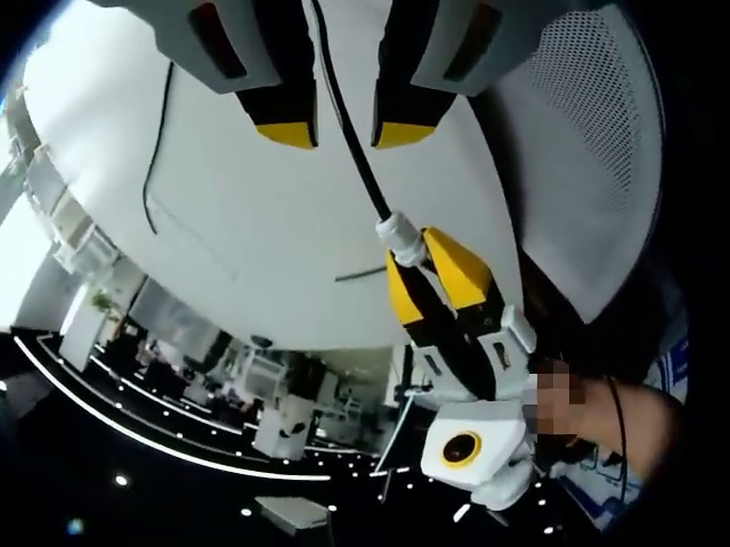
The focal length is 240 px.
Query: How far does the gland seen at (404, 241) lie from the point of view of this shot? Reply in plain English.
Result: Estimated at 12.5 centimetres.
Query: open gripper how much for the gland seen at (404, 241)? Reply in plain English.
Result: Roughly 1.8 centimetres.
